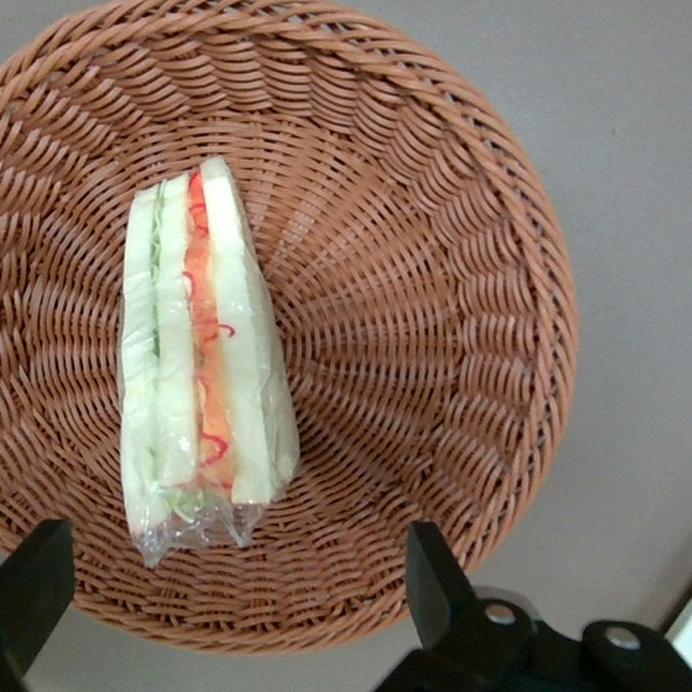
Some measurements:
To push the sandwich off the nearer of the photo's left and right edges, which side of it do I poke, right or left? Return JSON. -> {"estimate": "right"}
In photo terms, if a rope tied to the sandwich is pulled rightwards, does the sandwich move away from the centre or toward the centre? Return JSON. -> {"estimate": "toward the centre"}
